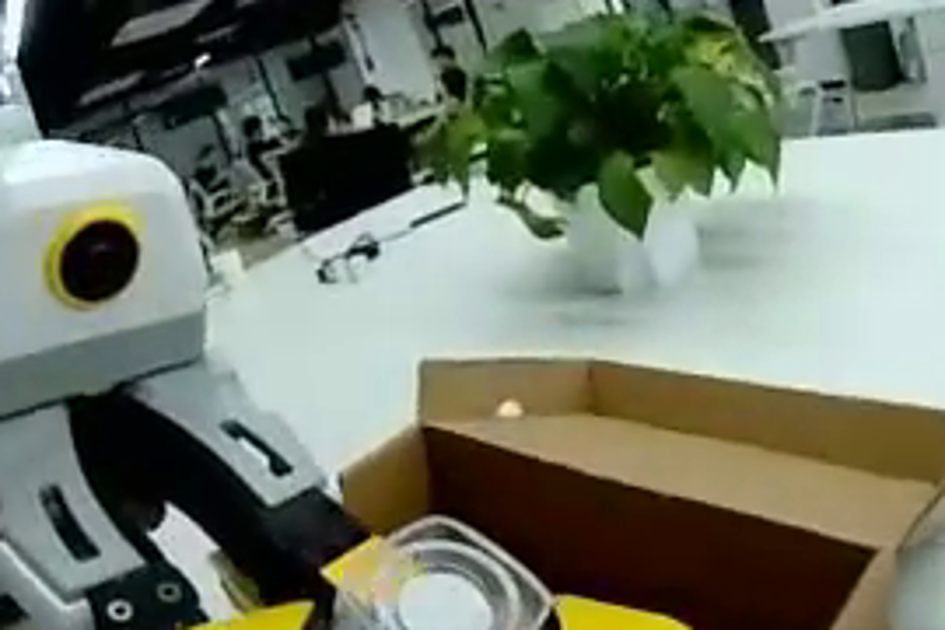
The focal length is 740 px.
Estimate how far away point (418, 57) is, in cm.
573.2
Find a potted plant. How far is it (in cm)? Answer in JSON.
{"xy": [617, 120], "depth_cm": 65.5}
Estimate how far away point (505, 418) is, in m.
0.471
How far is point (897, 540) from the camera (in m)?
0.217
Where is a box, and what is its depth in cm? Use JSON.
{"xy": [743, 509], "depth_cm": 26.1}
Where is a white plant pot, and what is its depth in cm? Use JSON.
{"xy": [624, 264], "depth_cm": 74.9}
